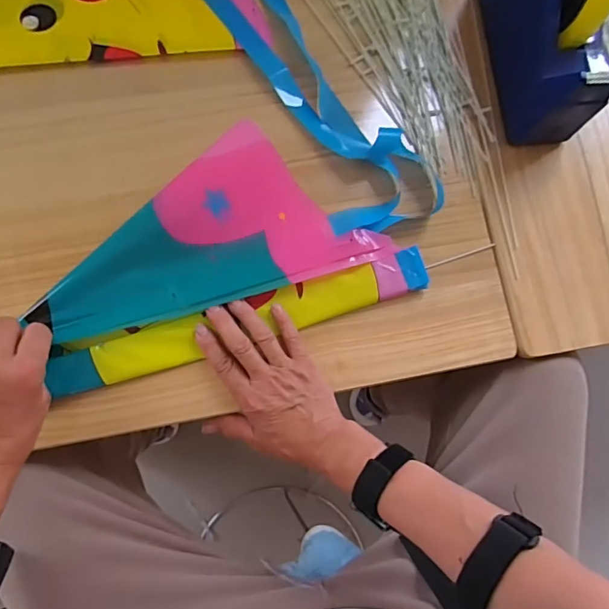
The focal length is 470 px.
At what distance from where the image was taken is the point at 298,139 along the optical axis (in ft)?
1.690

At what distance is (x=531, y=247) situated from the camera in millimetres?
530

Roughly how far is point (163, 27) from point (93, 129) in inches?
5.23

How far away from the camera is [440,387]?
1.914 ft

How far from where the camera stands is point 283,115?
1.694 ft

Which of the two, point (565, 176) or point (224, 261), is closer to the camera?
point (224, 261)

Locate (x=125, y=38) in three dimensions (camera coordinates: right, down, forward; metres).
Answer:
(-0.192, -0.280, 0.500)

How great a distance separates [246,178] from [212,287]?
11.1 cm

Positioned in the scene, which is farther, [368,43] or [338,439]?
[368,43]

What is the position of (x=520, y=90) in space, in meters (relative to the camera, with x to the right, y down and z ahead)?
(0.216, -0.217, 0.523)

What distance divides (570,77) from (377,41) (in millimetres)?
197

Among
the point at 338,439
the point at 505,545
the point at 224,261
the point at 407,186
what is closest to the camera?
the point at 505,545

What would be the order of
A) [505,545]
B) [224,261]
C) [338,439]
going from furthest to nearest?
1. [224,261]
2. [338,439]
3. [505,545]

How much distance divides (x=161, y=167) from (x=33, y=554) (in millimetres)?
384

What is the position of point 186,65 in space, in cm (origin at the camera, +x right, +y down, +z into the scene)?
(-12.9, -25.3, 51.0)

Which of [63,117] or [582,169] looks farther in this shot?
[582,169]

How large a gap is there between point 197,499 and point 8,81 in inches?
29.83

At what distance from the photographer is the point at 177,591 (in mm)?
401

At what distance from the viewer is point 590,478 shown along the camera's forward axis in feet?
3.771

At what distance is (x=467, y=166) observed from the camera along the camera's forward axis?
54.1cm

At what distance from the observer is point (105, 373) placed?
0.427 m

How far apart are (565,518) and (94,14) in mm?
707

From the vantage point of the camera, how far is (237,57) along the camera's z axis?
0.519 metres
